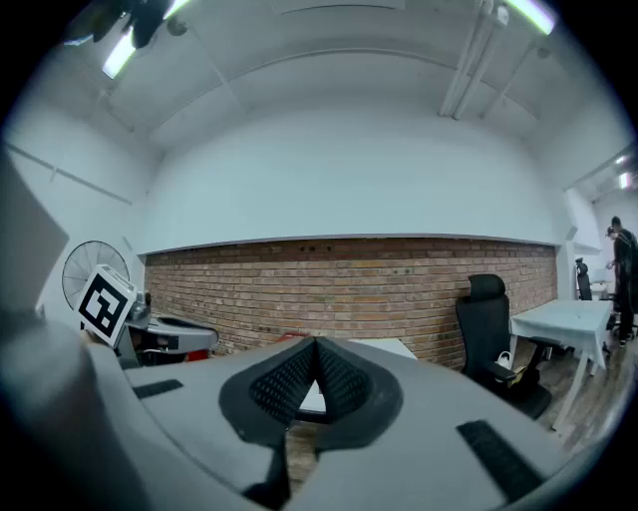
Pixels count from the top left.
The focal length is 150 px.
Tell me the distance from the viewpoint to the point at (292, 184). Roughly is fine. 95cm
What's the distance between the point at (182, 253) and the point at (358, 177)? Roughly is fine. 172cm
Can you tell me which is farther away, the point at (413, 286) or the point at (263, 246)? the point at (263, 246)
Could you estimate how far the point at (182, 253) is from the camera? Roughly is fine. 121cm
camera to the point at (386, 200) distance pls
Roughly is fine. 85cm
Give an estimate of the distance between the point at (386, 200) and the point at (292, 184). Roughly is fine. 62cm
